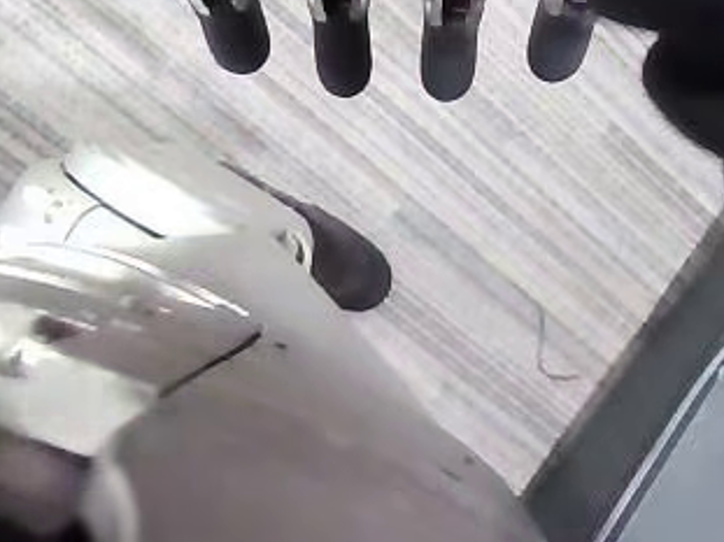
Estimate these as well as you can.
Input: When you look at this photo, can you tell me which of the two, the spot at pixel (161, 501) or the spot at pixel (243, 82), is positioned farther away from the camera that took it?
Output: The spot at pixel (243, 82) is further away.
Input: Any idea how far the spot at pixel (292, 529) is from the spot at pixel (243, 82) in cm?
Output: About 52.8 centimetres.
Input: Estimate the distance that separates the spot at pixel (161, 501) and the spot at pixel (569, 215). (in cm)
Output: They're about 59.6 centimetres apart.
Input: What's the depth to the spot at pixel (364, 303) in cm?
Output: 60.1 centimetres from the camera.
